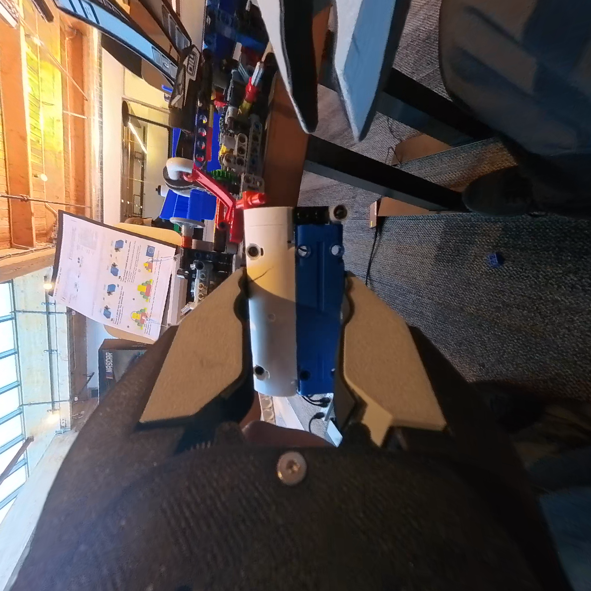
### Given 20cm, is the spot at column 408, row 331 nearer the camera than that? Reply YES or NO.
YES

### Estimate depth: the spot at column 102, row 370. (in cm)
75.8cm

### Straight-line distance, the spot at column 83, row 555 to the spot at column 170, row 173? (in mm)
191mm

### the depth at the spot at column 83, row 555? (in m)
0.040m

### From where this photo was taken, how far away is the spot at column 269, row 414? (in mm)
398mm

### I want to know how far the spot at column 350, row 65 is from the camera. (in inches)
3.2in

